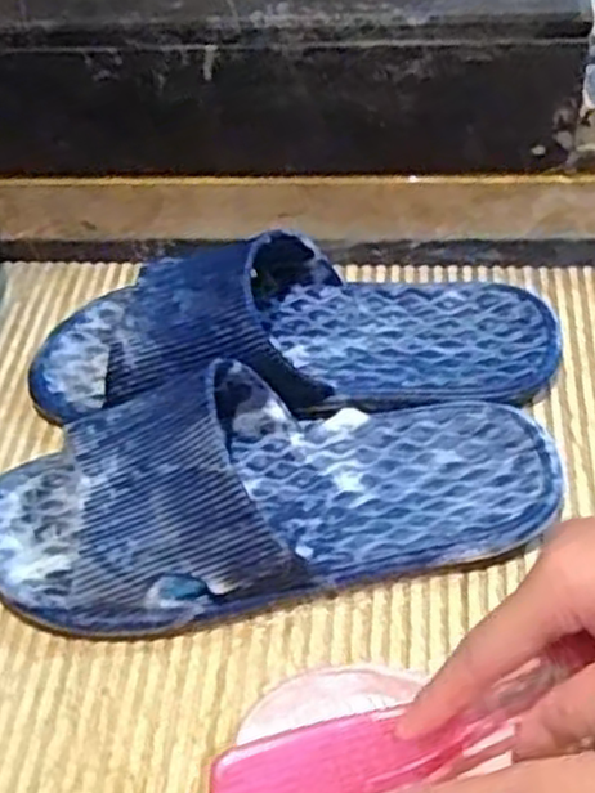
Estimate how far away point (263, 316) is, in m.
0.485
